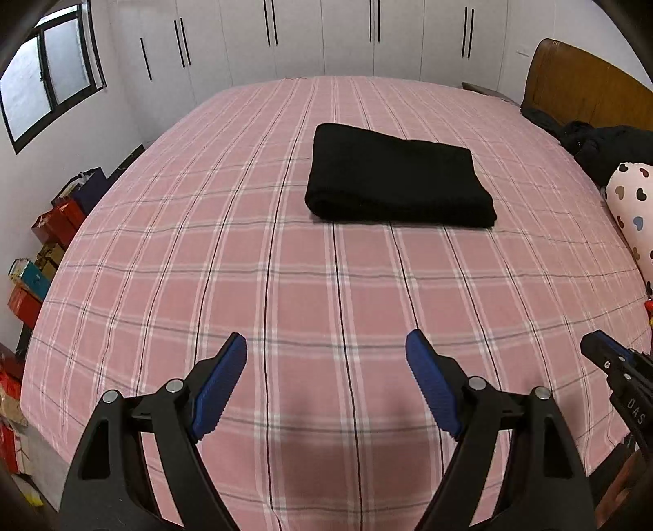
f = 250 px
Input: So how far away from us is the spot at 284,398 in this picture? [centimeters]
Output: 21.5
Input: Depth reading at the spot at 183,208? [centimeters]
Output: 39.3
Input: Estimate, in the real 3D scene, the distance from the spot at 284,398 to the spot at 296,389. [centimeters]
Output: 1.5
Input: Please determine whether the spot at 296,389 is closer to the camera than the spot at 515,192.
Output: Yes.
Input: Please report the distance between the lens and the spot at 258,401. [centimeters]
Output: 21.2
